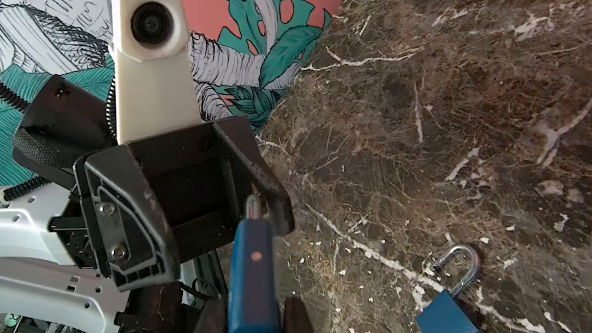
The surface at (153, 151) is 10.2 inches above the table.
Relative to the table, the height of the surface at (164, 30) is 11.2 inches.
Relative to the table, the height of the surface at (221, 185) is 8.4 inches.
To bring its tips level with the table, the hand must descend 9.2 inches.
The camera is 11.6 inches above the table.
